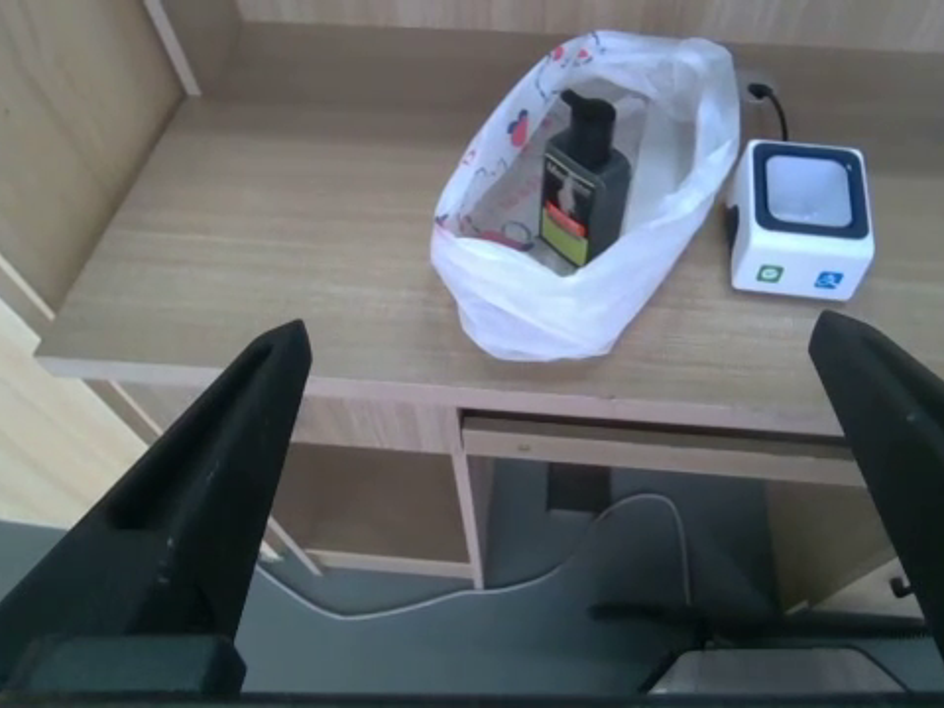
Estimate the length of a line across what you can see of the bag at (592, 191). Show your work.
True size ≈ 17.0 cm
Opposite edges: (488, 120), (681, 253)
Size in the image = √((681 − 488)² + (253 − 120)²) = 234 px
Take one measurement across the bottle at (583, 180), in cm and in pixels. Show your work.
True size ≈ 6.3 cm
Opposite edges: (544, 173), (627, 188)
Size in the image = √((627 − 544)² + (188 − 173)²) = 84 px
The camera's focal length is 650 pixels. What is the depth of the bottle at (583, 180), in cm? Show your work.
Distance = focal length × true size / size in the image = 650 × 6.3 / 84 = 48.8 cm
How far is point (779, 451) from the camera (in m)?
0.537
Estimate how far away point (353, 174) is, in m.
0.591
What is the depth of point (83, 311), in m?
0.501
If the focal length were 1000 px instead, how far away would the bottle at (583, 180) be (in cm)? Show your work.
Distance = focal length × true size / size in the image = 1000 × 6.3 / 84 = 75.0 cm
